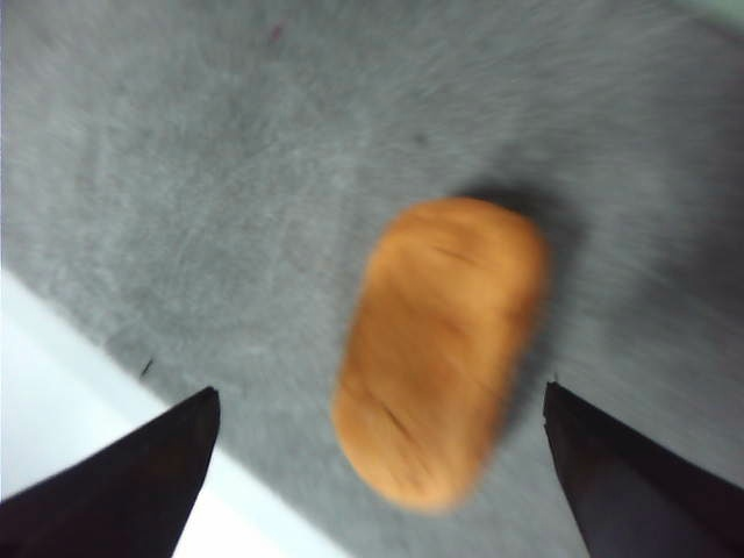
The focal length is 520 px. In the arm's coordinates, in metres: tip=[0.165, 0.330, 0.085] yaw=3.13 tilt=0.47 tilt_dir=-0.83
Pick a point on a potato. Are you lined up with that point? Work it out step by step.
Potato: pixel (442, 348)
Where the gripper would land: (399, 392)
Offset right in the picture ~ 0.011 m
Offset up in the picture ~ 0.012 m
Picture right, in the arm's axes = (cos(yaw), sin(yaw)) = (cos(3.13), sin(3.13)) = (-1.000, 0.012)
Picture up, in the arm's axes = (-sin(yaw), cos(yaw)) = (-0.012, -1.000)
Move = offset right * picture right + offset up * picture up = 0.011 * (-1.000, 0.012) + 0.012 * (-0.012, -1.000) = (-0.011, -0.012) m
New position = tip + move = (0.165, 0.330) + (-0.011, -0.012) = (0.154, 0.318) m
Length of the move = sqrt((-0.011)**2 + (-0.012)**2) = 0.016 m
Lined up (within 0.02 m)? 0.016 < 0.02, so yes
